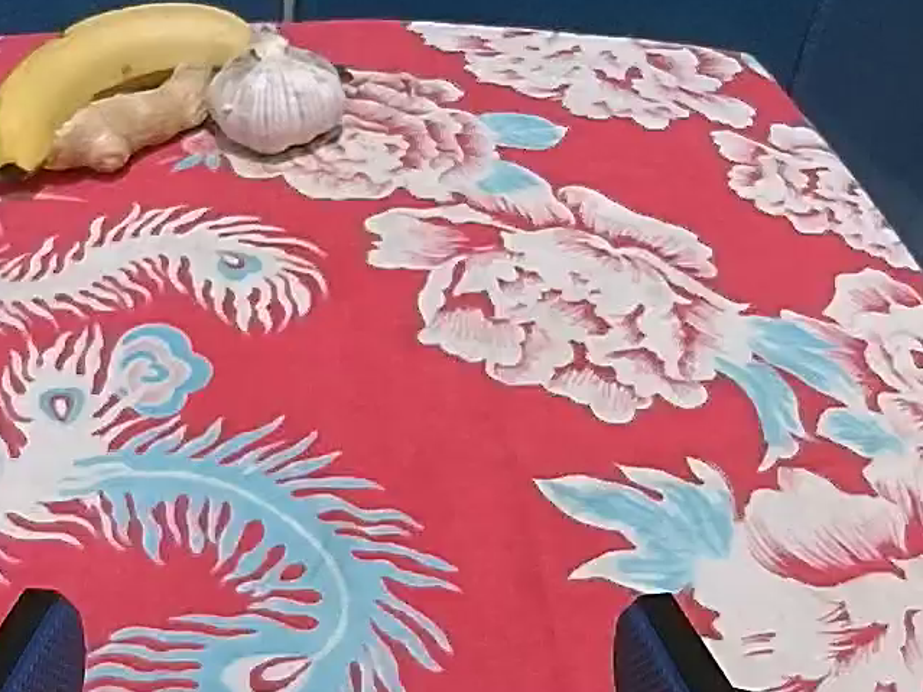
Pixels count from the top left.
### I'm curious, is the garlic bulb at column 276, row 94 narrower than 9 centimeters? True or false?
True

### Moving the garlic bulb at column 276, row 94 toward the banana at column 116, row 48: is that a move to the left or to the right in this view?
Left

